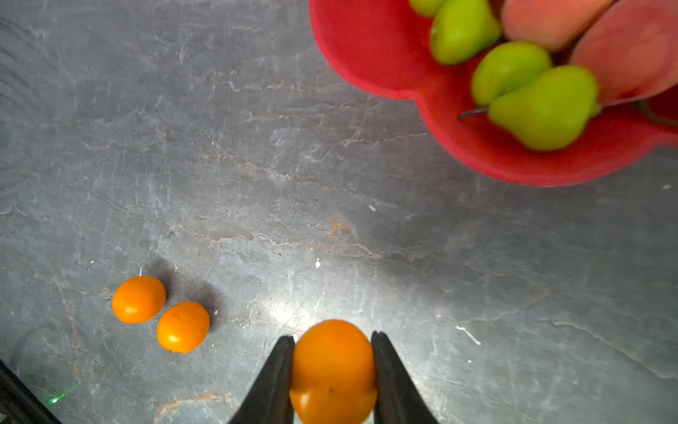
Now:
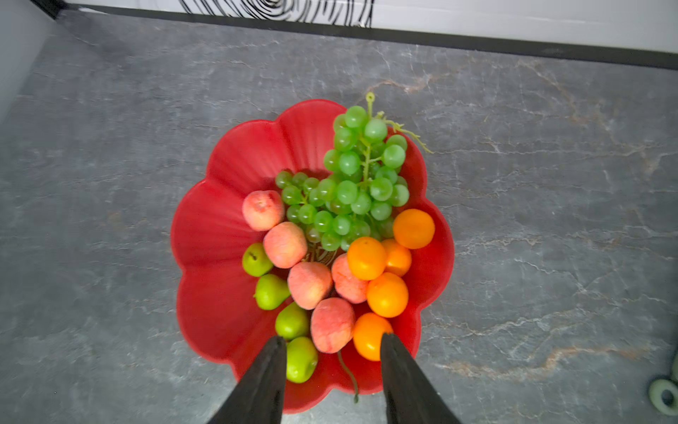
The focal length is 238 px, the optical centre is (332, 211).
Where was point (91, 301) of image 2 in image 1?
[161, 76]
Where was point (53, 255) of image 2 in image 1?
[110, 18]
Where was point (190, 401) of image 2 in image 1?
[299, 206]
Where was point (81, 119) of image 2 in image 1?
out of view
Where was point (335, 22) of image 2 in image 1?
out of view
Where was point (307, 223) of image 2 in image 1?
out of view
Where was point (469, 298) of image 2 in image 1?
out of view
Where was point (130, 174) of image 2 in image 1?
out of view
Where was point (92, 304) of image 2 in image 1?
[162, 79]
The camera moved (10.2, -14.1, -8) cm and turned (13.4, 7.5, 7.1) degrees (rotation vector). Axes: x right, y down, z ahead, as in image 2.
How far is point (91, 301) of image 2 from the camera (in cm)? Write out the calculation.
Same point in image 1: (161, 76)
Lens distortion: small, but non-square pixels can throw off triangulation
Estimated depth ≈ 28.3 cm
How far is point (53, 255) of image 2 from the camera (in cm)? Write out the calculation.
Same point in image 1: (110, 18)
Lens distortion: small, but non-square pixels can throw off triangulation
Estimated depth ≈ 30.4 cm
